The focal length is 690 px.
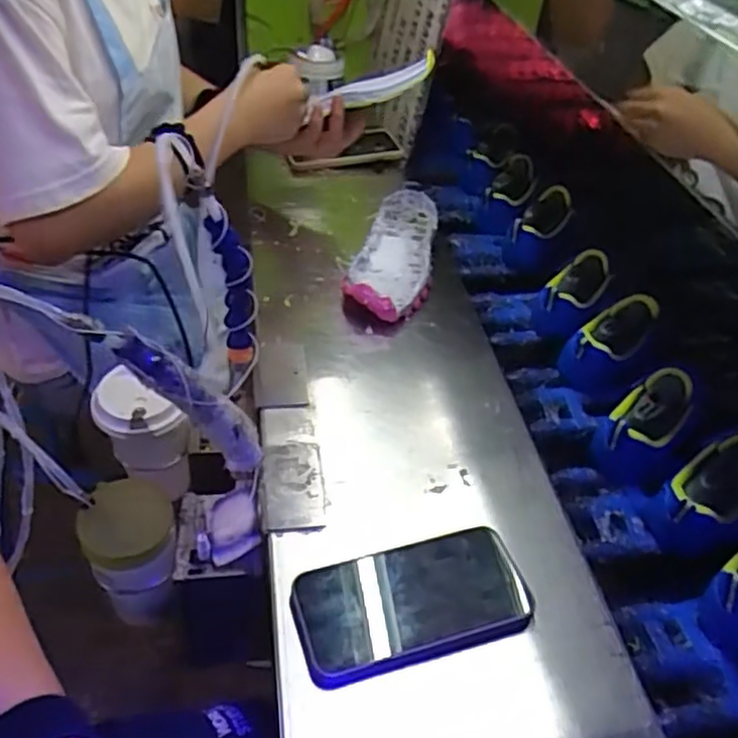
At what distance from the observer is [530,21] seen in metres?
1.403

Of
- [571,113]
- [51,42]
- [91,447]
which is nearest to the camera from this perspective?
[51,42]

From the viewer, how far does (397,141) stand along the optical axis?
108.8cm

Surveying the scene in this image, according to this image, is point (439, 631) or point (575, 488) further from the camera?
point (575, 488)

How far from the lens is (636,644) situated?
0.533 m

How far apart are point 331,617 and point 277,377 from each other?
270mm

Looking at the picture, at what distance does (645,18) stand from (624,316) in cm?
75.2

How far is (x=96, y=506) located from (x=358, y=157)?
2.232 feet

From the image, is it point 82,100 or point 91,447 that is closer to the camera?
point 82,100

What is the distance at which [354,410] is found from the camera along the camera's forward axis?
64.6 centimetres

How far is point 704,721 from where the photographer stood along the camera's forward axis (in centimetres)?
49.9

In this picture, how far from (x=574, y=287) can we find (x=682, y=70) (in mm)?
609

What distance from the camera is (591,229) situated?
90.6 centimetres

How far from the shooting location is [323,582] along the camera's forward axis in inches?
19.41

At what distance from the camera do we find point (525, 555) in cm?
53.4

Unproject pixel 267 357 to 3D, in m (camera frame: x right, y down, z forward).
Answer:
(-0.103, -0.012, 0.703)

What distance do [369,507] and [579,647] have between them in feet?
0.606

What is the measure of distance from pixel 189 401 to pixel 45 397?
0.458m

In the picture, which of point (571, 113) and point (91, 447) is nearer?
point (91, 447)

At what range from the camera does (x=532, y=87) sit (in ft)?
5.058

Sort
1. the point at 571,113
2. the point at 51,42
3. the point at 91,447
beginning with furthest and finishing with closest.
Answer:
the point at 571,113
the point at 91,447
the point at 51,42

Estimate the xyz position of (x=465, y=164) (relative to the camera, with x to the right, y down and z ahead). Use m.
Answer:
(0.151, -0.320, 1.084)

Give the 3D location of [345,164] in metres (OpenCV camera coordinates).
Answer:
(-0.036, -0.311, 1.056)
